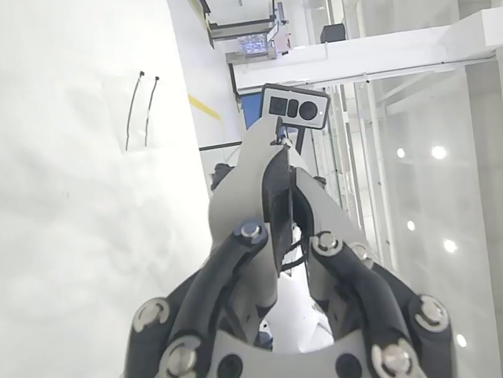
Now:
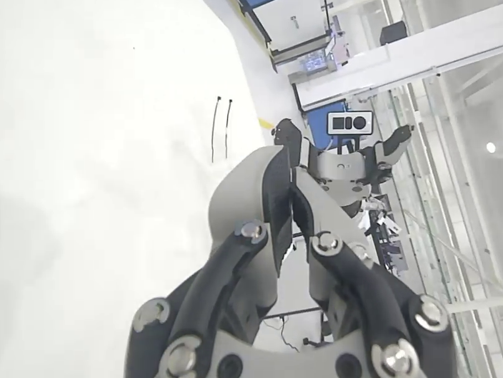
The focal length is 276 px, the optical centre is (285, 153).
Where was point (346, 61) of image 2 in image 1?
[286, 51]
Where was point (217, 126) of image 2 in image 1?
[136, 108]
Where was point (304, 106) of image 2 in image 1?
[239, 89]
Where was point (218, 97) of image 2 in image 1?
[141, 72]
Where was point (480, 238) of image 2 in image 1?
[383, 231]
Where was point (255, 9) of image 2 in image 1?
out of view
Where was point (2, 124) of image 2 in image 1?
out of view
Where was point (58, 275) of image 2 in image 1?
out of view
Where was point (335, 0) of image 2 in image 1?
out of view
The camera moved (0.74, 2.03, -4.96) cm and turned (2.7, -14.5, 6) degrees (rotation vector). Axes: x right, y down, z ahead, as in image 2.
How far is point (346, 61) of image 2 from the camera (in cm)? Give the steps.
Match in image 1: (286, 51)
Lens distortion: small
Without the rotation = (286, 51) rotated by (-2.7, 14.5, -6) degrees = (346, 60)
Shift in y = 60 - 61 = -1 px, too small to triangulate
Depth ≈ 314.7 cm
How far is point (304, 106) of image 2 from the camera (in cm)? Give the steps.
Match in image 1: (239, 89)
Lens distortion: small
Without the rotation = (239, 89) rotated by (-2.7, 14.5, -6) degrees = (304, 105)
Shift in y = 105 - 106 = -1 px, too small to triangulate
Depth ≈ 323.2 cm
